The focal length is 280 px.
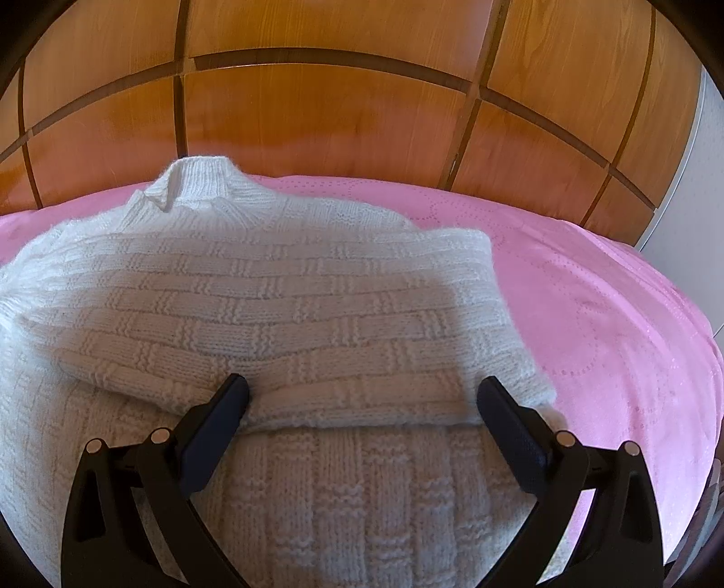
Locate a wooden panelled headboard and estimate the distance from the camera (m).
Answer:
[340, 104], 0.279 m

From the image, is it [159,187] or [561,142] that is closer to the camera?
[159,187]

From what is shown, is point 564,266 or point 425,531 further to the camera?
point 564,266

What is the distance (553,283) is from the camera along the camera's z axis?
0.247 m

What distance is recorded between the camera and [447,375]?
0.397ft

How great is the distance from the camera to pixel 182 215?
0.610 feet

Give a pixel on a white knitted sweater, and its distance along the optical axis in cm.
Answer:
(281,317), 13.7 cm

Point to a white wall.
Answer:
(706, 190)

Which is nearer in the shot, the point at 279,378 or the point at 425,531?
the point at 425,531

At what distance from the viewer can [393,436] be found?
10.2 centimetres

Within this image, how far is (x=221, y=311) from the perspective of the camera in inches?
5.21

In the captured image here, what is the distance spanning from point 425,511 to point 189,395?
10.7 centimetres

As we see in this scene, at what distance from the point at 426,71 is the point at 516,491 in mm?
401

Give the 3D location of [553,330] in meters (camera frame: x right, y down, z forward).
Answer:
(0.160, 0.021, 0.191)

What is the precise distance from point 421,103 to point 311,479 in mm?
390

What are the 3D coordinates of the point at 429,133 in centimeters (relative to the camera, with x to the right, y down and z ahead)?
(9.3, -23.4, 31.9)

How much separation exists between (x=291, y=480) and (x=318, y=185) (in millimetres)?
289

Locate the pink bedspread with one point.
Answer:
[611, 326]

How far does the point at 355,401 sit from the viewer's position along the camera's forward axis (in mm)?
108

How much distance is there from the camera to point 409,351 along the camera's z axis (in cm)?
12.9

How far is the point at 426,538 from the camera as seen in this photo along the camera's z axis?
7.4cm
